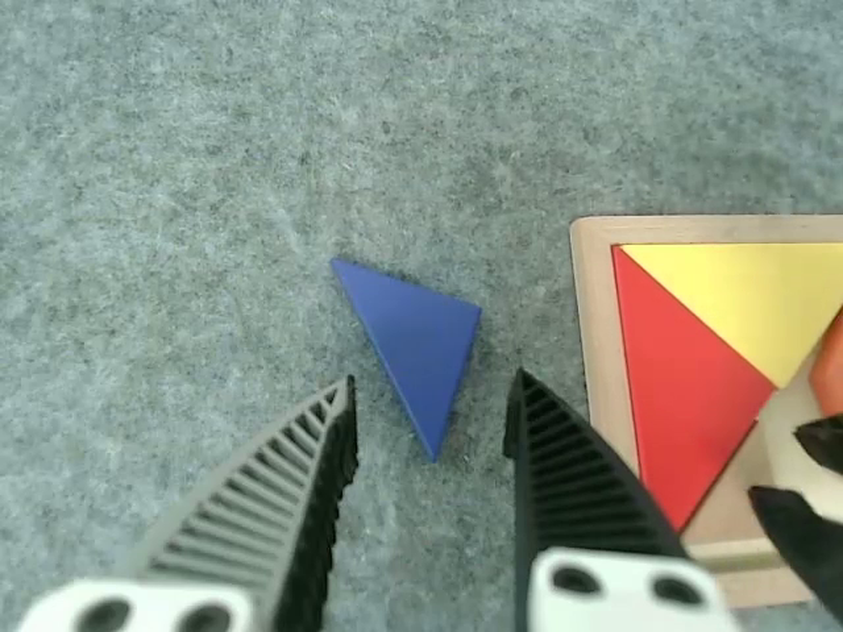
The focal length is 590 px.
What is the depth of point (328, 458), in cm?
10.5
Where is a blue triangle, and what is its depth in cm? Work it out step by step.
Location: (411, 345)
Edge pixels: (381, 360), (480, 309)
Size in pixels = √((480 − 381)² + (360 − 309)²) = 111 px
Real size ≈ 3.3 cm
Distance = focal length × real size / size in pixels = 590 × 3.3 / 111 = 17.5 cm
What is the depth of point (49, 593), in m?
0.156
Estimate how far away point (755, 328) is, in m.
0.193
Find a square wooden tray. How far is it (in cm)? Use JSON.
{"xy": [592, 331], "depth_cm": 18.8}
